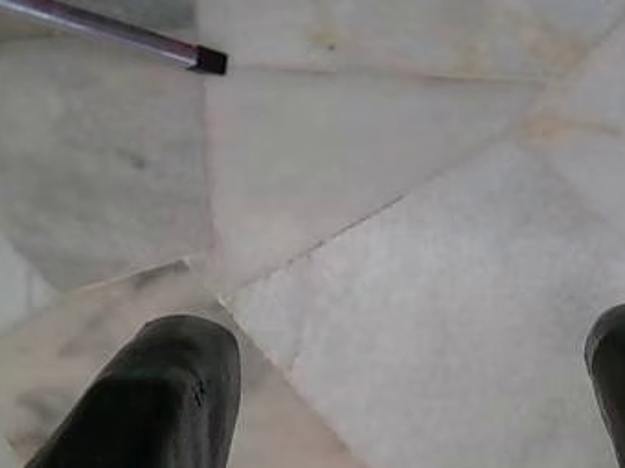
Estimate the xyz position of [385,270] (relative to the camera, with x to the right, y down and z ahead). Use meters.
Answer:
(0.071, 0.036, 0.720)

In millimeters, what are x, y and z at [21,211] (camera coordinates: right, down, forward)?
(-326, -23, 881)

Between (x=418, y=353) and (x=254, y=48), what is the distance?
0.348 metres

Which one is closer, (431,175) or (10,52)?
(431,175)

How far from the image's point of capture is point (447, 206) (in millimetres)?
702

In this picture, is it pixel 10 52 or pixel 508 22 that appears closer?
pixel 508 22

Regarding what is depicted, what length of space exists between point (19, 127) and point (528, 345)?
2.004 ft

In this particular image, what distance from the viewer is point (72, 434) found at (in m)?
0.068

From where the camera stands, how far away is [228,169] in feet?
2.583

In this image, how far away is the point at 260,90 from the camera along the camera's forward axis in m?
0.780

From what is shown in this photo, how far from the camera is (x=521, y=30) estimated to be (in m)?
0.690

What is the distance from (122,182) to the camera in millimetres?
836

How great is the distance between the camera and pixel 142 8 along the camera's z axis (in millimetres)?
839

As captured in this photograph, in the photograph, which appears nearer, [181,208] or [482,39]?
[482,39]

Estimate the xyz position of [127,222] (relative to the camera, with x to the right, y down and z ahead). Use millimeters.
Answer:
(-196, -10, 830)

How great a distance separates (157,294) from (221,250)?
8.9 centimetres

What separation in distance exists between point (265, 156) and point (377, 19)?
0.172 meters

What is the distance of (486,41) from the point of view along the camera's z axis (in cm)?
70.0

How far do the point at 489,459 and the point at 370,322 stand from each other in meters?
0.172

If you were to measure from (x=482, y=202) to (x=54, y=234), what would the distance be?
47.7cm

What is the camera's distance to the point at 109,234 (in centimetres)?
83.8
